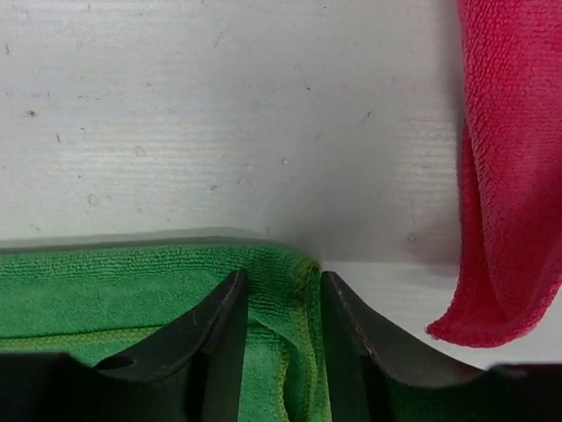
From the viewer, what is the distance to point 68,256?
0.171 metres

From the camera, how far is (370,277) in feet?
0.530

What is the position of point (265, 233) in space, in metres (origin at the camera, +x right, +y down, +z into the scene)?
(-0.006, 0.008, 0.159)

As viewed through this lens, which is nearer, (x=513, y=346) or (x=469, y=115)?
(x=469, y=115)

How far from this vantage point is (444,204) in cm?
14.3

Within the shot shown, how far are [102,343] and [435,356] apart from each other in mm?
152

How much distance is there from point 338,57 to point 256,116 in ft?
0.100

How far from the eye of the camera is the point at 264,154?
14.4cm

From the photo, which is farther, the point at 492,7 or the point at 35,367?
the point at 492,7

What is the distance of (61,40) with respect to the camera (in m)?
0.135

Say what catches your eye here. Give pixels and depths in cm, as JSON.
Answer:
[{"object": "green towel", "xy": [89, 297], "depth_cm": 17.7}, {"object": "pink-red towel", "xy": [545, 140], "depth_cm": 11.3}]

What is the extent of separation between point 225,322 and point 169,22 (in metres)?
0.087

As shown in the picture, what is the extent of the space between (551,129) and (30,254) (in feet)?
0.610

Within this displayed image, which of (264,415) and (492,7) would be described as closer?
(492,7)

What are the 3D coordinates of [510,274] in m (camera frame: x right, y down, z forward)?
(0.067, 0.018, 0.125)

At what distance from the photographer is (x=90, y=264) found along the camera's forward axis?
0.169 meters

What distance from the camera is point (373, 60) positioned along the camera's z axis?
12.4 centimetres

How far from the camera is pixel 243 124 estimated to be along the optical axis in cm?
13.9
